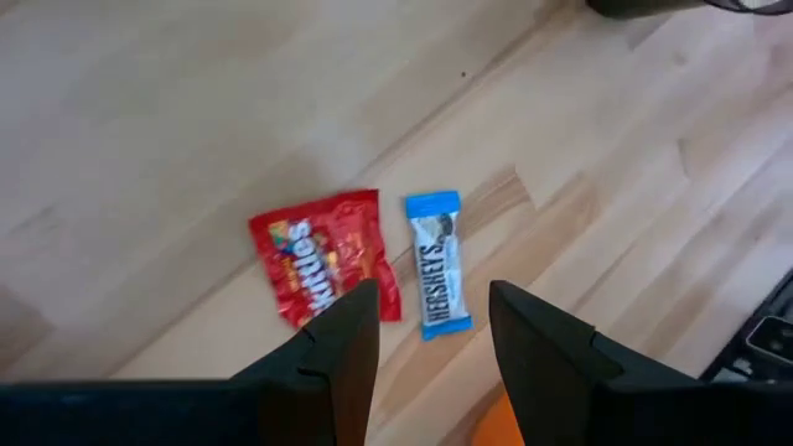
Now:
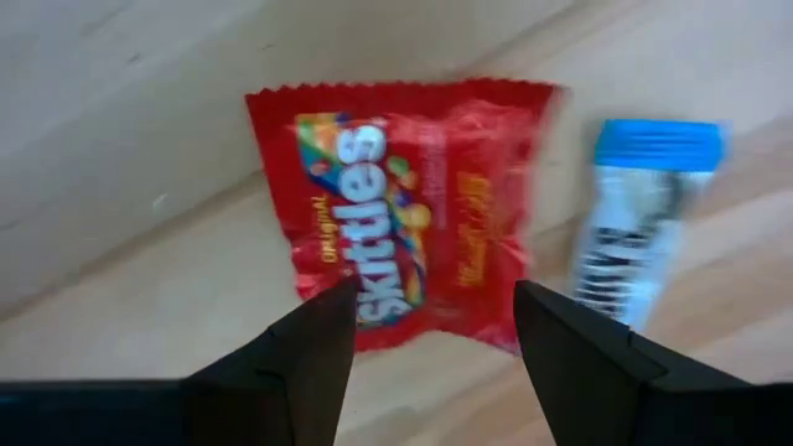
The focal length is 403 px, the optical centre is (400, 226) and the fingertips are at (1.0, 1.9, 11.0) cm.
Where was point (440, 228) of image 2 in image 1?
[344, 260]
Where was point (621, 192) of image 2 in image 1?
[423, 228]
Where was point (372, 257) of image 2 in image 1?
[316, 282]
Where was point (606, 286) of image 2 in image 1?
[433, 276]
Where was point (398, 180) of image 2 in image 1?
[319, 242]
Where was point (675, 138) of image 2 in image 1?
[438, 200]
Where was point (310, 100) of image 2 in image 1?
[274, 217]
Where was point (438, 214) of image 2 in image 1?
[341, 254]
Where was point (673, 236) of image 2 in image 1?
[454, 243]
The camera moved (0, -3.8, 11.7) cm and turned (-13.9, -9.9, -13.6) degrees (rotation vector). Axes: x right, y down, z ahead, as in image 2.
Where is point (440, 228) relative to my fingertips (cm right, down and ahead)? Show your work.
Same point in image 1: (344, 260)
Lens distortion: small
With the camera's turn undone = (344, 260) rotated by (13.9, 9.9, 13.6) degrees = (419, 156)
Shift in y = 156 - 228 = -72 px
Pixels from centre = 156 - 226 = -70 px
Depth = (focal length · move down - pixels from centre · move ahead) / shift = (403 · (-3.8) - (-70) · 11.7) / (-72) = (-1531.4 - (-819)) / (-72) = -712.4 / (-72) = 9.9 cm
Right of the camera = (x - centre x) · depth / focal length = (440 - 400) · 9.9 / 403 = 1.0 cm
Down from the camera = (y - centre y) · depth / focal length = (228 - 226) · 9.9 / 403 = 0.0 cm
From the fingertips = (right, down, depth) - fingertips = (1.0, 0.0, 9.9) - (1.0, 1.9, 11.0) = (0.0, -1.9, -1.1) cm
Is that point where the fingertips would close? no
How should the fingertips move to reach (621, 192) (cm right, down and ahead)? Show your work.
Same point in image 1: (423, 228)
Lens distortion: small
With the camera's turn undone = (423, 228) rotated by (13.9, 9.9, 13.6) degrees = (506, 142)
Shift in x = 506 - 621 = -115 px
Pixels from centre = 506 - 400 = 106 px
Depth = (focal length · move right - pixels from centre · move ahead) / shift = (403 · 0 - 106 · 11.7) / (-115) = (0 - 1240.2) / (-115) = -1240.2 / (-115) = 10.8 cm
Right of the camera = (x - centre x) · depth / focal length = (621 - 400) · 10.8 / 403 = 5.9 cm
Down from the camera = (y - centre y) · depth / focal length = (192 - 226) · 10.8 / 403 = -0.9 cm
From the fingertips = (right, down, depth) - fingertips = (5.9, -0.9, 10.8) - (1.0, 1.9, 11.0) = (4.9, -2.8, -0.2) cm
Is that point where the fingertips would close? no
